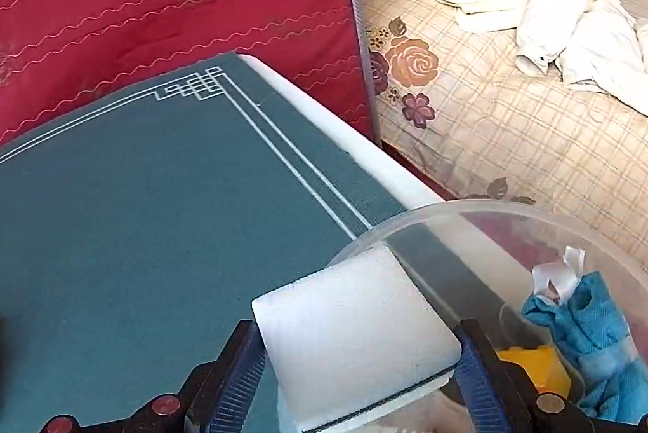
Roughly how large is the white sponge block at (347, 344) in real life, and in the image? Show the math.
True size ≈ 4.8 cm
Edges: (276, 376), (431, 308)
Size in pixels = sqrt((431 - 276)^2 + (376 - 308)^2) = 169 px
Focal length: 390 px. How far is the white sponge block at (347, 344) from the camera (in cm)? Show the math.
Distance = focal length * true size / size in pixels = 390 * 4.8 / 169 = 11.1 cm
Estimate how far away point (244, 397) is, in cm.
9.0
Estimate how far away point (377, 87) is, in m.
0.867
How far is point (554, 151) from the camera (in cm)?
76.5
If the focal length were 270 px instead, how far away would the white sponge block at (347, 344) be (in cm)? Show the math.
Distance = focal length * true size / size in pixels = 270 * 4.8 / 169 = 7.7 cm
